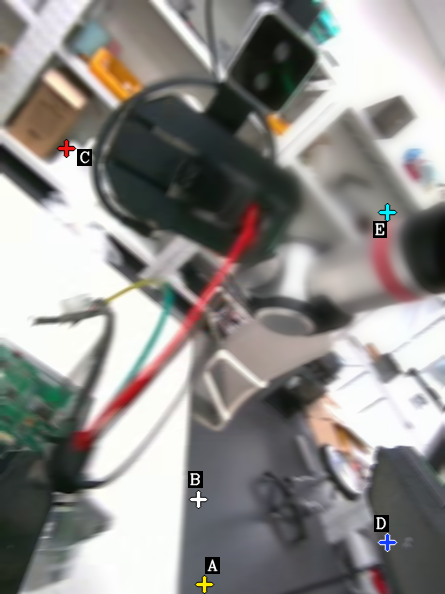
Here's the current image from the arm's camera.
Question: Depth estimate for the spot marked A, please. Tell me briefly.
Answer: Somewhere near 136 cm.

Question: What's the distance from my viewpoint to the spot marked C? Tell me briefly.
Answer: Around 235 cm.

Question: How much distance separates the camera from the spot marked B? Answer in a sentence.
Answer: Its depth is about 163 cm.

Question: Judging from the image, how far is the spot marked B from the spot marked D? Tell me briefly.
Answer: Estimated: 177 cm.

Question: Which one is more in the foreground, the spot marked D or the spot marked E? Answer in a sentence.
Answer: It looks like the spot marked D is nearer.

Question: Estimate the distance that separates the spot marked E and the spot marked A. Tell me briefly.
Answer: 261 cm or so.

